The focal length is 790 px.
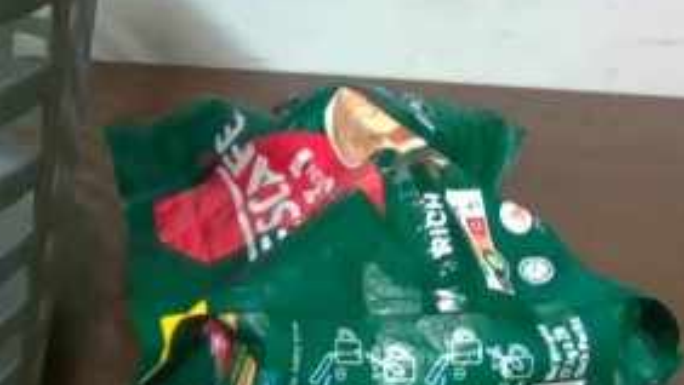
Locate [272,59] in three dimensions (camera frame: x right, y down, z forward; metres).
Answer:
(-0.057, -0.108, 0.634)

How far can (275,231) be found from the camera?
343 mm

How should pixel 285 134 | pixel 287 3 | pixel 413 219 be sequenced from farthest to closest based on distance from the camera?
pixel 287 3, pixel 285 134, pixel 413 219

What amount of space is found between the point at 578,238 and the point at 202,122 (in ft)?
0.77

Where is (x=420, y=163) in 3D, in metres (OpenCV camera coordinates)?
(0.030, -0.012, 0.330)

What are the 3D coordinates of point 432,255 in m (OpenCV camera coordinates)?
(0.033, 0.024, 0.312)

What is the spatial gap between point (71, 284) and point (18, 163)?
221 millimetres

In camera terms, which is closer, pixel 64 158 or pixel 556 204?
pixel 64 158

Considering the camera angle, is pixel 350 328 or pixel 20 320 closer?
pixel 20 320

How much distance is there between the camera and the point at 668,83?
71.8 cm

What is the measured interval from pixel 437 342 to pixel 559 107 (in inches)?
16.03

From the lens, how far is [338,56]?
0.65 m

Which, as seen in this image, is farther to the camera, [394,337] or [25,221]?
[394,337]

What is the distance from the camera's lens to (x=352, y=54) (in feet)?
2.12

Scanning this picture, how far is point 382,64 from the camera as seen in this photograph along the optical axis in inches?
25.86

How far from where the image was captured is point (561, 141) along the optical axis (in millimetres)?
611

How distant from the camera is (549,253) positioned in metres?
0.34

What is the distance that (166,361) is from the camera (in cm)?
28.5

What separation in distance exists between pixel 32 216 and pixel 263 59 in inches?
18.40

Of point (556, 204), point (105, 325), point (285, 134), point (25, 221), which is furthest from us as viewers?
point (556, 204)

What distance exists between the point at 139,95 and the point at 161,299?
272 millimetres

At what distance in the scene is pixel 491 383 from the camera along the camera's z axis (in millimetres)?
307

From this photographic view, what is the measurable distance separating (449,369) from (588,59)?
0.46 meters
